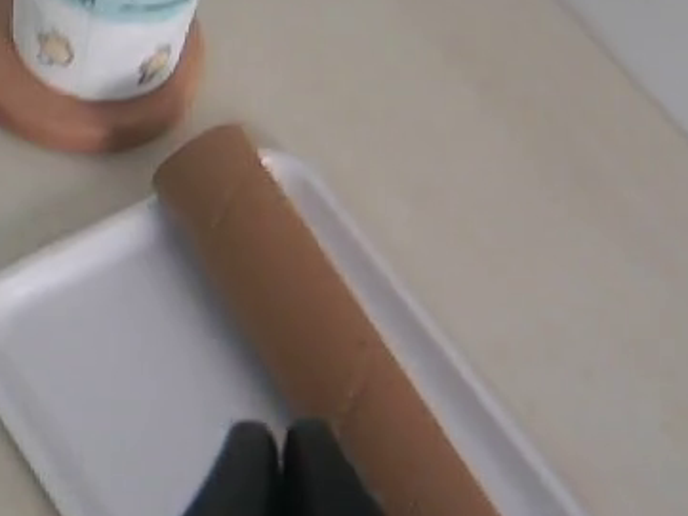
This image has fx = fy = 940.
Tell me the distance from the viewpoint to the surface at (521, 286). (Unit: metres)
It's roughly 0.517 m from the lens.

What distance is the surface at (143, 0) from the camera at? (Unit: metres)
About 0.399 m.

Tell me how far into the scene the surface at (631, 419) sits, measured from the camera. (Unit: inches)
It's 19.7 in away.

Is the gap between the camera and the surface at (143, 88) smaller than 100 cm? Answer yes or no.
yes

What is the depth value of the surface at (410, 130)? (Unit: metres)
About 0.543 m from the camera.

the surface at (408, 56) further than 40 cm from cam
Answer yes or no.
yes

